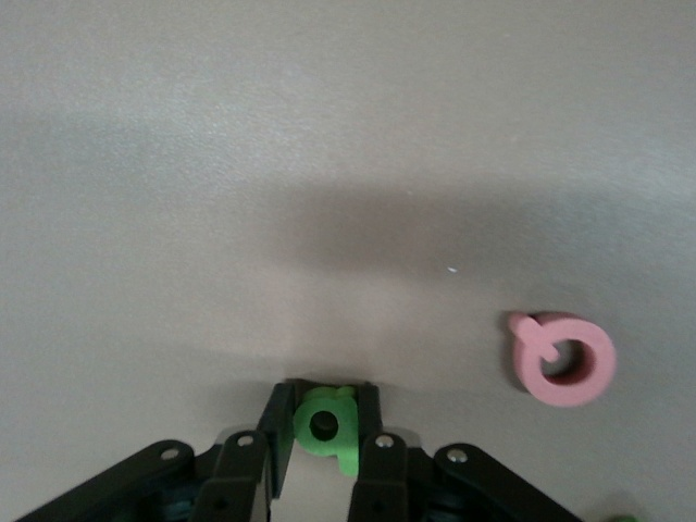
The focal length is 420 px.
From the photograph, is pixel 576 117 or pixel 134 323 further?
pixel 134 323

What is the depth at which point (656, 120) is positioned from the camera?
0.137 metres

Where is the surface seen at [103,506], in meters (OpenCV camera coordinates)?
(-0.053, 0.052, 0.090)

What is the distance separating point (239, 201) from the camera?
14.8 centimetres

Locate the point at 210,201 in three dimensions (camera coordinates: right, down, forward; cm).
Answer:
(-5.0, -2.3, 14.9)

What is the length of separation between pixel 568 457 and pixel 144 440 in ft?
0.547

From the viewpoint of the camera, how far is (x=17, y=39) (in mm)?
141

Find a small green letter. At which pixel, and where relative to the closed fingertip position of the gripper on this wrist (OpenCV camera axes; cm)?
(326, 425), offset (0.1, -0.3, -0.8)

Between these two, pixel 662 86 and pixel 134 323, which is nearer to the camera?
pixel 662 86

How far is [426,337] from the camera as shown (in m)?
0.154

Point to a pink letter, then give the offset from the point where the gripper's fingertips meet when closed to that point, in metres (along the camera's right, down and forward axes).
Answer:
[562,358], offset (0.088, -0.028, -0.011)

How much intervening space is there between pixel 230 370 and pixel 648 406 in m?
0.157

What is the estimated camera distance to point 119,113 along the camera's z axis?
0.473 ft

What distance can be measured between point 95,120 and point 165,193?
1.34 inches

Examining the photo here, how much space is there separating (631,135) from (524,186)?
0.123 ft

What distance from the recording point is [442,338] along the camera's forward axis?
154 mm

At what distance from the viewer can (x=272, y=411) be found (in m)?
0.139

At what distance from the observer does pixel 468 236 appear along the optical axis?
147mm
